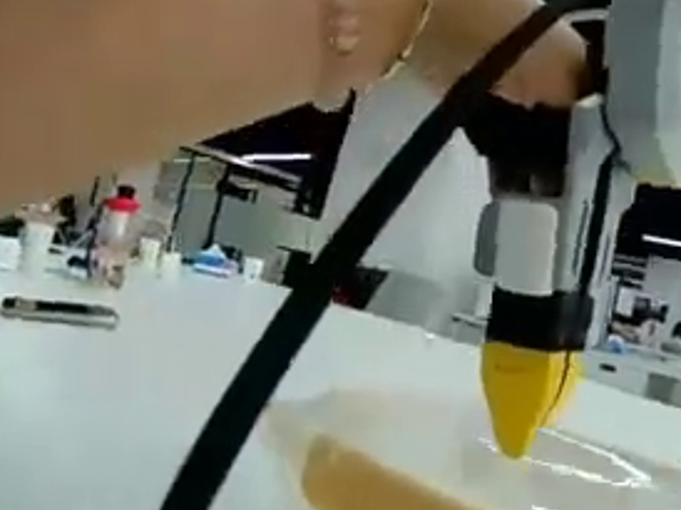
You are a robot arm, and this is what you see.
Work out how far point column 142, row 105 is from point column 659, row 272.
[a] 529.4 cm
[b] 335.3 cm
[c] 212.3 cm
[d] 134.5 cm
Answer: a
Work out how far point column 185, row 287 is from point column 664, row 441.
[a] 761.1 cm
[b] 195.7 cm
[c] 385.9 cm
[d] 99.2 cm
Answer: d
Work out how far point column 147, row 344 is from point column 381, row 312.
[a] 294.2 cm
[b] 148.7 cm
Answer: b
